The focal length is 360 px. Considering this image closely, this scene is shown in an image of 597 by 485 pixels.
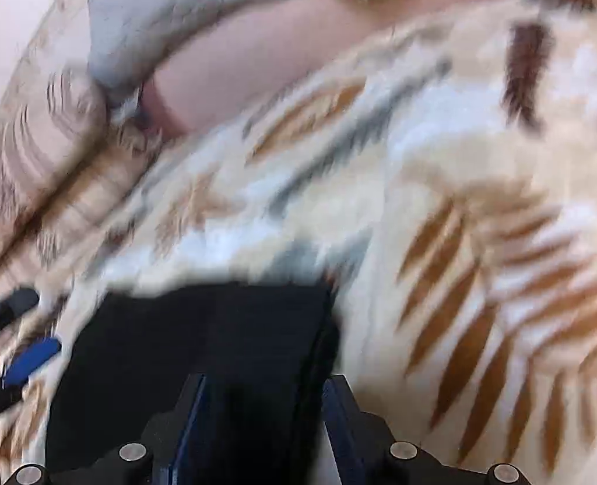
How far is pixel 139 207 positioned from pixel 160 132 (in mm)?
299

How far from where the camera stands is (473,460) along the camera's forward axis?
0.10m

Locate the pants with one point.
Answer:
(207, 356)

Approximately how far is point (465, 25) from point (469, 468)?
0.47m

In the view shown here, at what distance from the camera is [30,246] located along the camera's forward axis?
52.8 cm

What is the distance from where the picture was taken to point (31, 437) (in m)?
0.28

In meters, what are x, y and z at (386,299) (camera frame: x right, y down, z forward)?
(0.043, 0.026, 0.169)

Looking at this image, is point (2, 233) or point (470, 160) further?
point (2, 233)

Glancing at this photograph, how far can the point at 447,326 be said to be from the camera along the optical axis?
0.474 ft

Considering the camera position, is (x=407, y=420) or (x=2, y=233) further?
(x=2, y=233)

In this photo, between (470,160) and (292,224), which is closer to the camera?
(470,160)

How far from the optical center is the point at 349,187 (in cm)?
27.0

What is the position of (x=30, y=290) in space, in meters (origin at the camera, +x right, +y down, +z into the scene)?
(-0.162, 0.024, 0.174)

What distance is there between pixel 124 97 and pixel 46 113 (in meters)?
0.26

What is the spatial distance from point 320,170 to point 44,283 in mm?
482

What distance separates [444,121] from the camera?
0.752 feet

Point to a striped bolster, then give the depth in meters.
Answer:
(20, 169), 0.474 meters

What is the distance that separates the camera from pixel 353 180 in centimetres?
27.4

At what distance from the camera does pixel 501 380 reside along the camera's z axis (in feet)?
0.40
